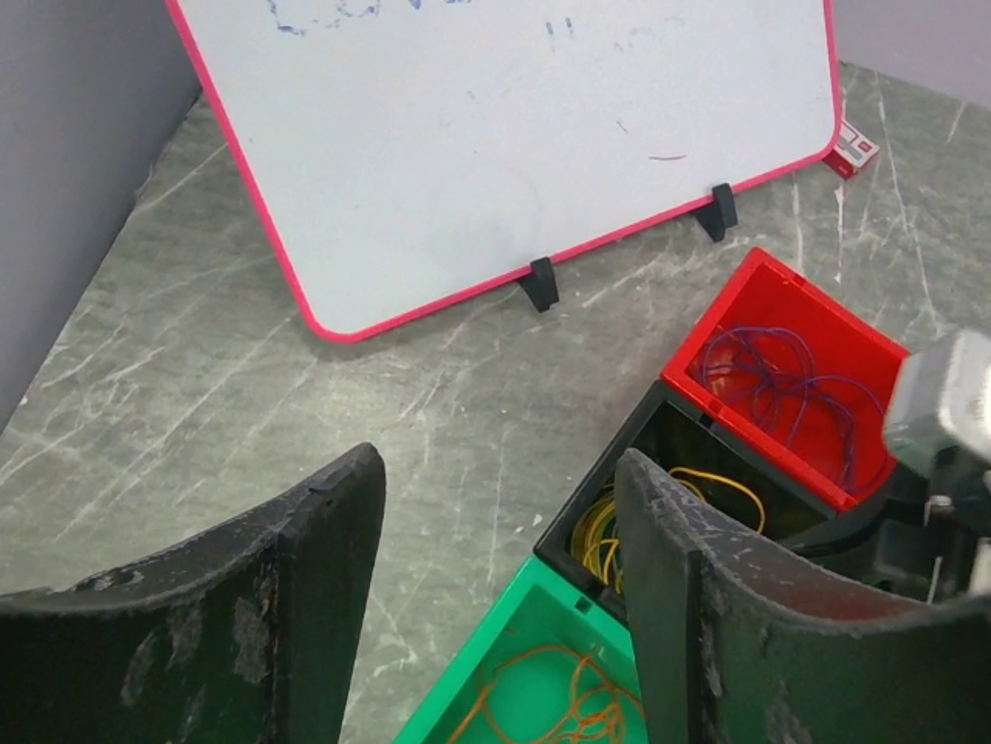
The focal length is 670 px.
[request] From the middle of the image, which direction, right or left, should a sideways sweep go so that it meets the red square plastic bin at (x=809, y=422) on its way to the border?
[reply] right
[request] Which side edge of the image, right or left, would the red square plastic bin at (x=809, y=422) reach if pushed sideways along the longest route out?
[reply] left
